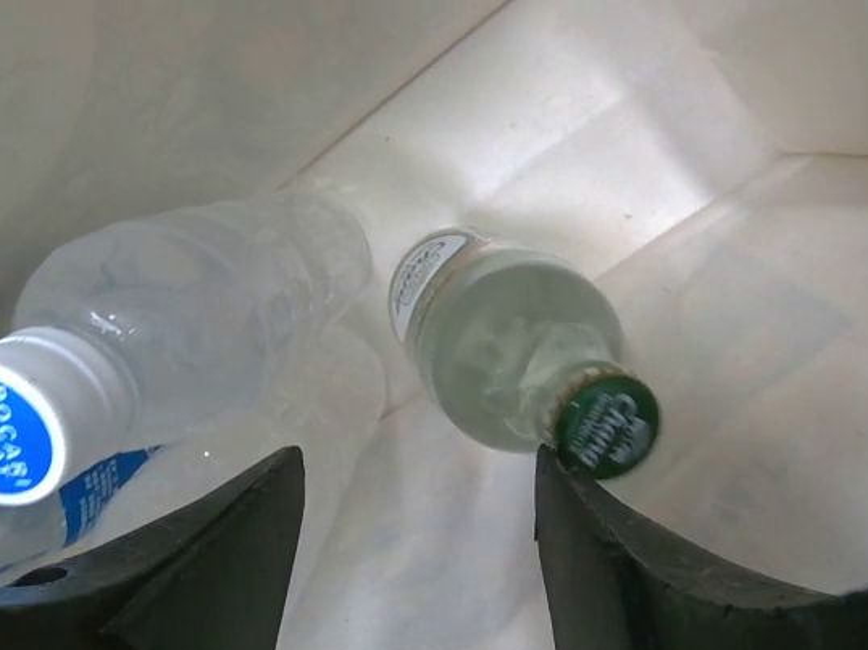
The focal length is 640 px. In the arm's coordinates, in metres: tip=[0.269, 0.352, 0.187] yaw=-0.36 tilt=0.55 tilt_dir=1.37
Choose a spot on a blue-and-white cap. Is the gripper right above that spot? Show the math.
Blue-and-white cap: pixel (18, 415)
Going straight down, the gripper lands at: (465, 308)
Gap right in the picture ≈ -0.068 m
Gap up in the picture ≈ 0.024 m (measured in the arm's xy plane; from this camera angle, the point appears below the landing spot)
Picture right, in the arm's axes = (cos(yaw), sin(yaw)) = (cos(-0.36), sin(-0.36)) = (0.936, -0.352)
Picture up, in the arm's axes = (-sin(yaw), cos(yaw)) = (0.352, 0.936)
Move = gap right × picture right + gap up × picture up = -0.068 × (0.936, -0.352) + 0.024 × (0.352, 0.936) = (-0.055, 0.046) m
Goal = tip + move = (0.269, 0.352) + (-0.055, 0.046) = (0.214, 0.398) m
Length of the move = √((-0.055)² + 0.046²) = 0.072 m
Lined up (within 0.02 m)? 0.072 ≥ 0.02, so no
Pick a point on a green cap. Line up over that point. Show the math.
Green cap: pixel (607, 426)
Going straight down, the gripper lands at: (465, 308)
Gap right in the picture ≈ 0.044 m
Gap up in the picture ≈ 0.008 m (measured in the arm's xy plane; from this camera angle, the point appears below the landing spot)
Picture right, in the arm's axes = (cos(yaw), sin(yaw)) = (cos(-0.36), sin(-0.36)) = (0.936, -0.352)
Picture up, in the arm's axes = (-sin(yaw), cos(yaw)) = (0.352, 0.936)
Move = gap right × picture right + gap up × picture up = 0.044 × (0.936, -0.352) + 0.008 × (0.352, 0.936) = (0.044, -0.008) m
Goal = tip + move = (0.269, 0.352) + (0.044, -0.008) = (0.313, 0.344) m
Length of the move = √(0.044² + (-0.008)²) = 0.045 m
Lined up before the move (within 0.02 m)? 0.045 ≥ 0.02, so no
